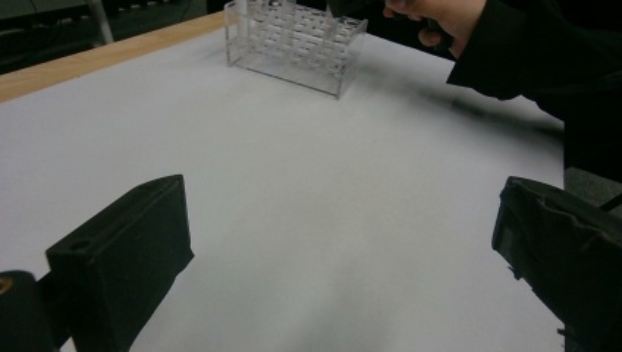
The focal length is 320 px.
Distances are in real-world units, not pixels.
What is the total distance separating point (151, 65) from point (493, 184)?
1.349 feet

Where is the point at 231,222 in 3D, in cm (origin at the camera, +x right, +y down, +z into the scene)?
(-6.1, 3.4, 24.1)

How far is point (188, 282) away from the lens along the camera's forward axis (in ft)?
0.668

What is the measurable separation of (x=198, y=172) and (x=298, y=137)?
0.105 metres

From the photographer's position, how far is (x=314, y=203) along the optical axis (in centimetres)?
26.5

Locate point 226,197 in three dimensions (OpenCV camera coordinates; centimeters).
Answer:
(-6.8, 1.7, 25.8)

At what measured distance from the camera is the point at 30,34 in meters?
1.672

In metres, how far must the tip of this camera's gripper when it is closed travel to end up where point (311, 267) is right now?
0.122

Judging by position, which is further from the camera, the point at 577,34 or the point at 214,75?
the point at 214,75

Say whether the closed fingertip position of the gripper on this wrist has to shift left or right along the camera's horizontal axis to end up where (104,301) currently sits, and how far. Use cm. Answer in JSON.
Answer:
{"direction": "left", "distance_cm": 4.9}

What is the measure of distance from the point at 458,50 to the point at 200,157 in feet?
1.014

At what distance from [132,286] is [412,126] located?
344 millimetres

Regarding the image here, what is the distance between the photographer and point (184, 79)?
1.242ft

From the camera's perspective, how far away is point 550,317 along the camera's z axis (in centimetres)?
21.2

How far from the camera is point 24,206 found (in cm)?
22.9

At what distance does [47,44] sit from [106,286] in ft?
7.077

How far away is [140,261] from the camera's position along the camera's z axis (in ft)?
0.226

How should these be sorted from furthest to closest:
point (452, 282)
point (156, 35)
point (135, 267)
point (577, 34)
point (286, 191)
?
point (156, 35) → point (577, 34) → point (286, 191) → point (452, 282) → point (135, 267)

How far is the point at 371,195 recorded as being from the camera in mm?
279

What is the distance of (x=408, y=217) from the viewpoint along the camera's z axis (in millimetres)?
265

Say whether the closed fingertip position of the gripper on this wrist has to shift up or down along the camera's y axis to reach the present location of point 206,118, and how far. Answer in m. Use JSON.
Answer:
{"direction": "up", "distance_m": 0.068}

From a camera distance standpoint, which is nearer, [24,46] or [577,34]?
[577,34]

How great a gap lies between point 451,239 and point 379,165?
0.095m

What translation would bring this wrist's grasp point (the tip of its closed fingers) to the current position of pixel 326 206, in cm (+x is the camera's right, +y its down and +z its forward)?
(0.3, 1.7, 15.0)

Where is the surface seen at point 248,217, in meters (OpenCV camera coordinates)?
(-0.048, 0.032, 0.246)

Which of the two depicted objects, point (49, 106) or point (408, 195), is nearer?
point (408, 195)

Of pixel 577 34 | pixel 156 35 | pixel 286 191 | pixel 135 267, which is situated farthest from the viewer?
pixel 156 35
